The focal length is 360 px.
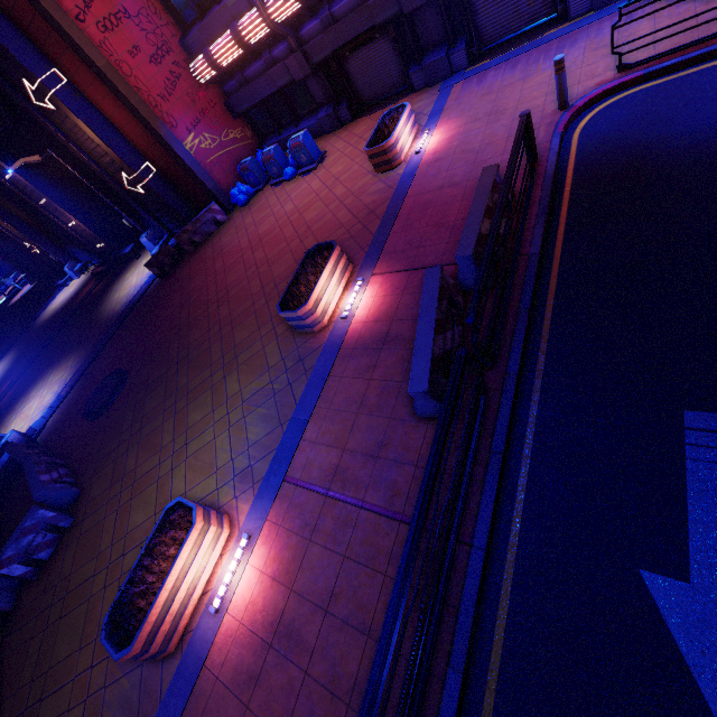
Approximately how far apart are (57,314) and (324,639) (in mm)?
28352

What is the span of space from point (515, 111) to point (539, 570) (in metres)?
10.5

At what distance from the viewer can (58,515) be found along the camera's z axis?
9.13 meters

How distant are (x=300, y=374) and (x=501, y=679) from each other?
5.84 meters

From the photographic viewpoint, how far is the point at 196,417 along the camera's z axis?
29.8ft

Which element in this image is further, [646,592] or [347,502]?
[347,502]

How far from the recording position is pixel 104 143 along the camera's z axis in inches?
578

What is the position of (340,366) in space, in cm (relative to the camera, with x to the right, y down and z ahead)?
(-38, 17, 744)

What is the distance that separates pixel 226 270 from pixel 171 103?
7.81m

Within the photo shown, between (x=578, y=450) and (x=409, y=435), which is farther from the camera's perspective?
(x=409, y=435)

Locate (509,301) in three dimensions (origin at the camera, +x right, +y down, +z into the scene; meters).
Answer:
(2.60, -0.98, 6.19)

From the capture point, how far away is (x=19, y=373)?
20203mm

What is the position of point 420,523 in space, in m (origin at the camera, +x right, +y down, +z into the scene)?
(0.64, 1.71, 3.71)

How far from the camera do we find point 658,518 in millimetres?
3900

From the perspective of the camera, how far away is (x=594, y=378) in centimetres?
501

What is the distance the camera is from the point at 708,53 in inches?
279

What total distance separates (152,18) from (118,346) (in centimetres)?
1297

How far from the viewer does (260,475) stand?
6902mm

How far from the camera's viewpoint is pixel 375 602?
184 inches

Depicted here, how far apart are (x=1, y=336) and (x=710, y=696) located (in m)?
43.3

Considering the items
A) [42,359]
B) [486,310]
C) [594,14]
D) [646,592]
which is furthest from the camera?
[42,359]

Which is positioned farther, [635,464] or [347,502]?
[347,502]

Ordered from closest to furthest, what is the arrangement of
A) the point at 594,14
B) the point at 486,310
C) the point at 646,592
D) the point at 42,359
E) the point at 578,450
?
the point at 646,592
the point at 578,450
the point at 486,310
the point at 594,14
the point at 42,359
